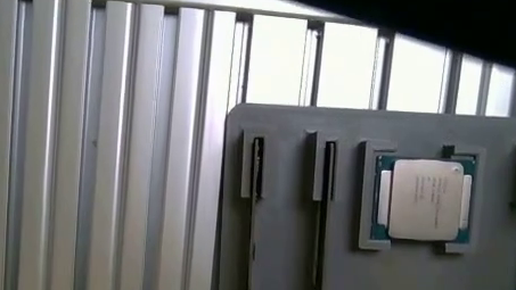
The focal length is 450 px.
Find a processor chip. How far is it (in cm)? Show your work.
Pixel: (425, 197)
Opposite edges: (426, 240), (430, 160)
Apparent size = √((430 − 426)² + (240 − 160)²) = 80 px
True size ≈ 4.3 cm
Distance from the camera = focal length × true size ÷ apparent size = 450 × 4.3 ÷ 80 = 24.2 cm
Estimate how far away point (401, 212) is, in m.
0.24
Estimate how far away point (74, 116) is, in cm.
25.2
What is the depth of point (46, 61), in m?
0.25
